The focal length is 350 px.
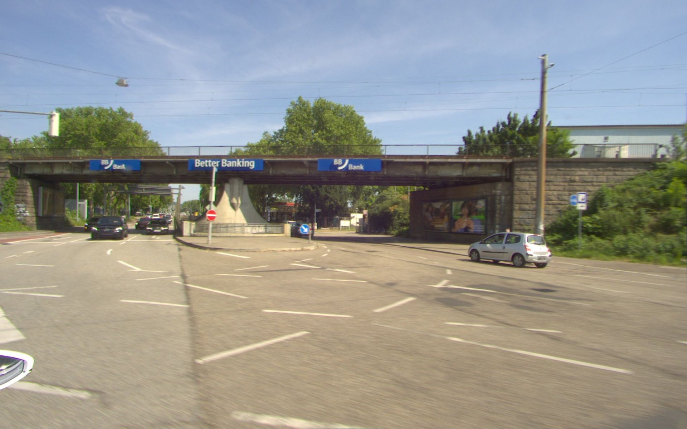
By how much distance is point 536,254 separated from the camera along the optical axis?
14.1 meters

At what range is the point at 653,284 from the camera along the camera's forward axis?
11.0 m

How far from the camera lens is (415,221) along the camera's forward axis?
114 feet

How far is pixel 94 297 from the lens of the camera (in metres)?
6.73

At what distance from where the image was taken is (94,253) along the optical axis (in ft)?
49.4

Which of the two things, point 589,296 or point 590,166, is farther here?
point 590,166

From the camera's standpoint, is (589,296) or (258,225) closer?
(589,296)

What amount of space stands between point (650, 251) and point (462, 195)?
1322 cm

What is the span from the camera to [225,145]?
29364 millimetres

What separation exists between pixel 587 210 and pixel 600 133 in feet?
112

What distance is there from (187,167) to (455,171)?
22844 mm

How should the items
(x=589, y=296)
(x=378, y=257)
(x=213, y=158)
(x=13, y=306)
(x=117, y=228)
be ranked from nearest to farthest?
(x=13, y=306), (x=589, y=296), (x=378, y=257), (x=117, y=228), (x=213, y=158)

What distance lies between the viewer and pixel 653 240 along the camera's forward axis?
18532mm

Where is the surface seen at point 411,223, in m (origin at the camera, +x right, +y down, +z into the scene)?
(6.82, 0.27, 35.44)

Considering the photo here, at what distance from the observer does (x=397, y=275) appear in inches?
408

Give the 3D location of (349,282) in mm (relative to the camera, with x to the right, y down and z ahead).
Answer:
(131, 1464, 8669)

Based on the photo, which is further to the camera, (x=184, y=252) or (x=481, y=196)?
(x=481, y=196)

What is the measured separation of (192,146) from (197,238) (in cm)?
1040

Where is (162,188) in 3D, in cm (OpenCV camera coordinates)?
(-3785, -641, 7312)

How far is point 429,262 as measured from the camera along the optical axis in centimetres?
1501

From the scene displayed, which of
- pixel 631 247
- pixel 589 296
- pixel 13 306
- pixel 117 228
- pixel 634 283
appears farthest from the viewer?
pixel 117 228

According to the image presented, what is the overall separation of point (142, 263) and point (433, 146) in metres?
21.2

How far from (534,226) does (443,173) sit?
7497mm
